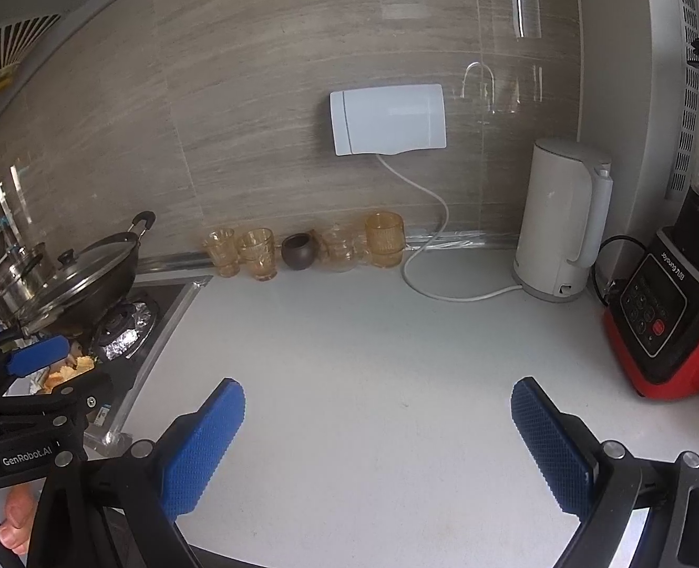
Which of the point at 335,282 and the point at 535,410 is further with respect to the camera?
the point at 335,282

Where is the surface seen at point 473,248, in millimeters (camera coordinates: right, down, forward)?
(254, -74, 634)

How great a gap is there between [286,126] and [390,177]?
0.22 meters

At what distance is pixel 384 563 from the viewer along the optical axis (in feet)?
0.75

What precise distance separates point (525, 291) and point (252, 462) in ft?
1.66

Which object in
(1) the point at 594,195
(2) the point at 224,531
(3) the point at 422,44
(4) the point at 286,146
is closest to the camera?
(2) the point at 224,531

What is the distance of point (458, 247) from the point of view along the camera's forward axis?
0.64 meters

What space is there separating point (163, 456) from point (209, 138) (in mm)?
644

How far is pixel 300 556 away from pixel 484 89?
717mm

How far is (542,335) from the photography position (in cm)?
42.5

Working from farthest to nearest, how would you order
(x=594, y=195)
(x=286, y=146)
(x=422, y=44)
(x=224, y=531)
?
(x=286, y=146), (x=422, y=44), (x=594, y=195), (x=224, y=531)

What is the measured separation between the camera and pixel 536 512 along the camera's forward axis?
0.769 ft

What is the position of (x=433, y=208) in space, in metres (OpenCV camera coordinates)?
(0.163, -0.150, 0.612)

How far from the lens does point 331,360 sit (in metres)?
0.46

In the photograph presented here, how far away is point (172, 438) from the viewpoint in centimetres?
7.4

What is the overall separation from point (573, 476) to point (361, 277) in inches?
21.96

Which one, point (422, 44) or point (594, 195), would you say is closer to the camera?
point (594, 195)

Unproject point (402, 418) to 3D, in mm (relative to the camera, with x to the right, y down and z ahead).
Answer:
(63, 164, 367)

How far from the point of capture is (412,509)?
0.27m

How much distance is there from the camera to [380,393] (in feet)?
1.32

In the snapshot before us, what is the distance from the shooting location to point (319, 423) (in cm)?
37.9

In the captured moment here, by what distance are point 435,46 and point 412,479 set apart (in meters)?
0.63

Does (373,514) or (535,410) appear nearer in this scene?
(535,410)
